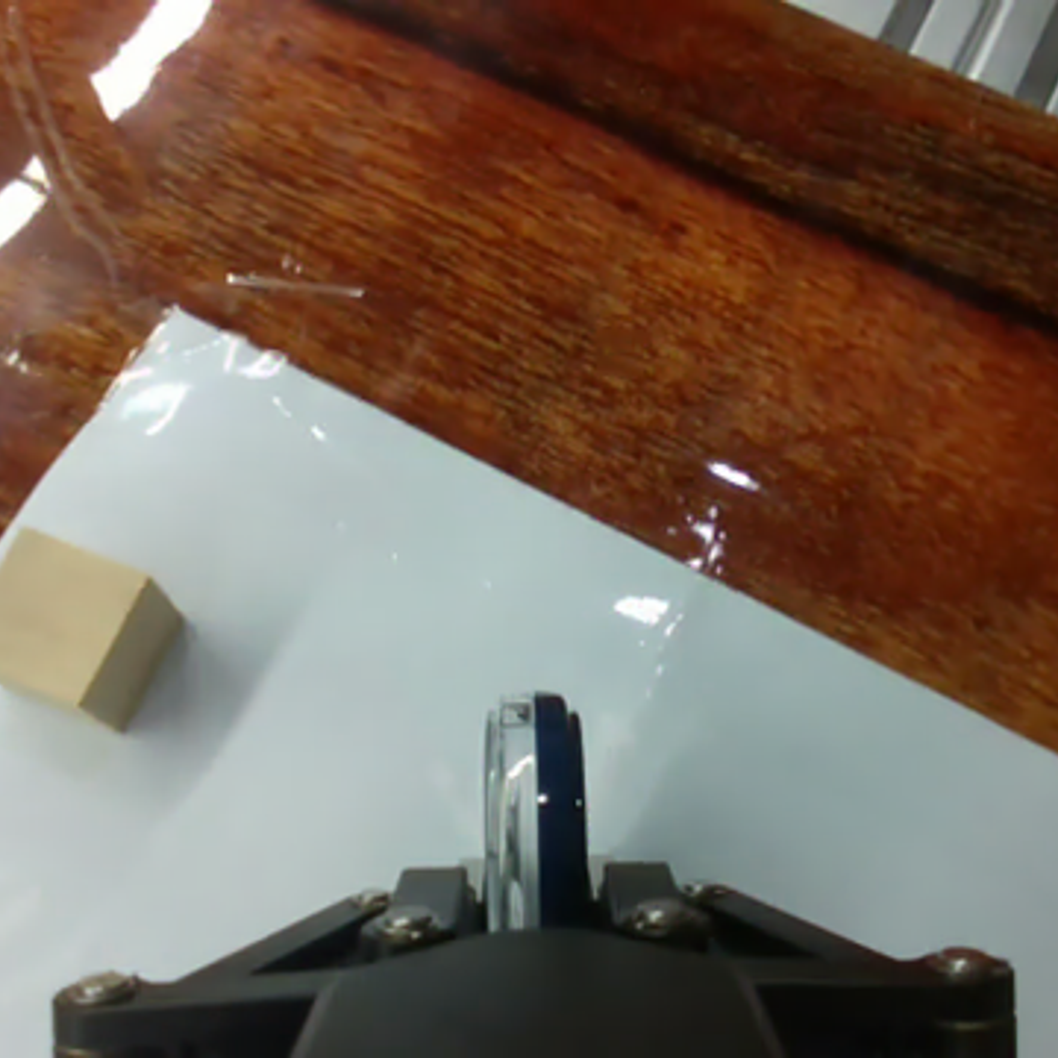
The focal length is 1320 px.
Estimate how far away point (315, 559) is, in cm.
31.0
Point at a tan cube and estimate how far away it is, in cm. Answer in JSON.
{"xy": [74, 621], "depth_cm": 27.2}
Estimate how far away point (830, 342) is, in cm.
33.3
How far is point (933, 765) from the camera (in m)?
0.295
